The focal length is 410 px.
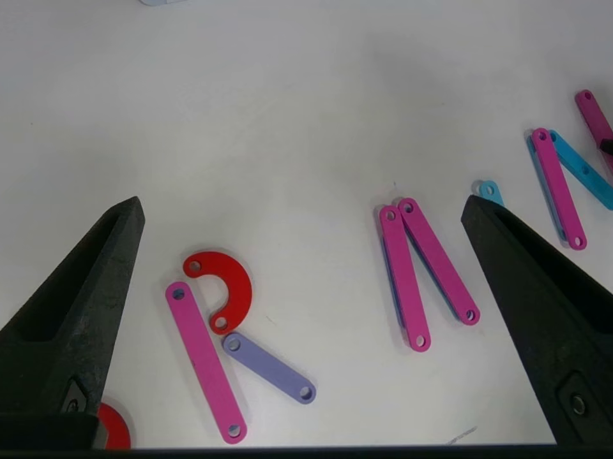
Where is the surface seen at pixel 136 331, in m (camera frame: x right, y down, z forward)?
(-0.132, 0.079, 0.311)

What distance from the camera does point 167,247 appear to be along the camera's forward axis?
32.9cm

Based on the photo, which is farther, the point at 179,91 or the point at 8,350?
the point at 179,91

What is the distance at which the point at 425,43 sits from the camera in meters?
0.441

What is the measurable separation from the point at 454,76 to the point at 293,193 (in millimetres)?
224

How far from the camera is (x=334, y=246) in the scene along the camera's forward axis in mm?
369

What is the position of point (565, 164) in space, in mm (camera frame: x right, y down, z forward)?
(272, -69, 453)

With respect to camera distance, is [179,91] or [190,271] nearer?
[190,271]

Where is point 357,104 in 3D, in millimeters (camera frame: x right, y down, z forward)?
(48, -121, 403)

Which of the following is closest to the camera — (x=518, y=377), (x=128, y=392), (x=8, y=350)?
(x=8, y=350)

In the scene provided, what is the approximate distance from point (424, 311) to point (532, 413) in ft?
0.455

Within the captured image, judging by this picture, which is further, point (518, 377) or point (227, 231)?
point (518, 377)

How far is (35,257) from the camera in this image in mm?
300

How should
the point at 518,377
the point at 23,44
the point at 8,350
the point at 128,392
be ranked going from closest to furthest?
the point at 8,350
the point at 128,392
the point at 23,44
the point at 518,377

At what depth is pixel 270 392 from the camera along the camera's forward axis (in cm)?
33.2

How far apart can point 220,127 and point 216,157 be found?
2.9 cm

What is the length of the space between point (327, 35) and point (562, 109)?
275 millimetres

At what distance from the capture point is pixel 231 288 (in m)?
0.332

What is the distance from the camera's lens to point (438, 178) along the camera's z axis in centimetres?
41.2

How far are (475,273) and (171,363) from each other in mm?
287

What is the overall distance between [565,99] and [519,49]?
7.6 centimetres

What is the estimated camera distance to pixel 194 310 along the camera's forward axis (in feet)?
1.039

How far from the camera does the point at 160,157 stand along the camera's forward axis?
341 mm
